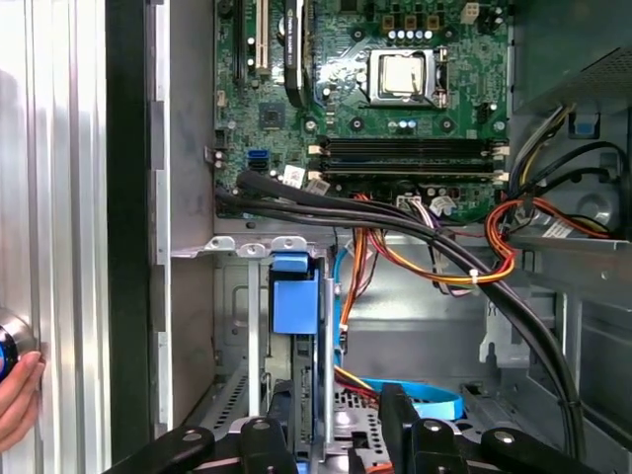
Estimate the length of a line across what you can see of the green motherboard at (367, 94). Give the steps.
True span ≈ 24.4 cm
Endpoints: (215, 94), (507, 94)
Span in pixels = 507 − 215 = 292 px
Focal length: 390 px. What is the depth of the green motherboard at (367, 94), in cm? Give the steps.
Depth = focal length × true span ÷ span in pixels = 390 × 24.4 ÷ 292 = 32.6 cm
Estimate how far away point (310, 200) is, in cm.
26.0
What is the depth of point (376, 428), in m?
0.266
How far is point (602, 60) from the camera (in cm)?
22.7
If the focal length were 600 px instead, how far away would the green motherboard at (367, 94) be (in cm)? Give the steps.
Depth = focal length × true span ÷ span in pixels = 600 × 24.4 ÷ 292 = 50.1 cm
